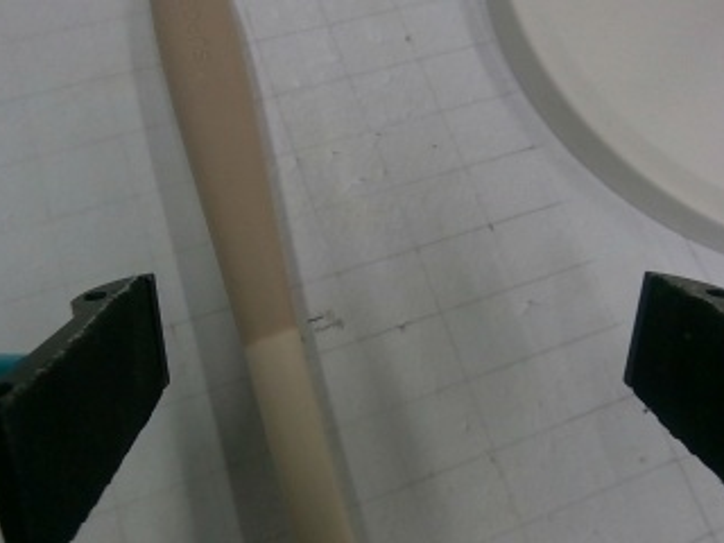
How far is the spot at (410,308) from me, looking through this camera (centimeters)? Just the number.
13.9
So how far away from us is the spot at (320,157) in this picture (centimeters)? Just the number.
14.6
What depth would a depth sensor at the camera report for the spot at (498,32) (centimeters)? Just the number.
16.2
How far is the spot at (320,157) from the spot at (498,32) (centimeters)? Just the number.
7.4
The spot at (12,157) is how far from the camera (centimeters)? Just the number.
13.5
What's the distance to the spot at (184,467) from the camera position (centimeters)? Just the number.
12.2
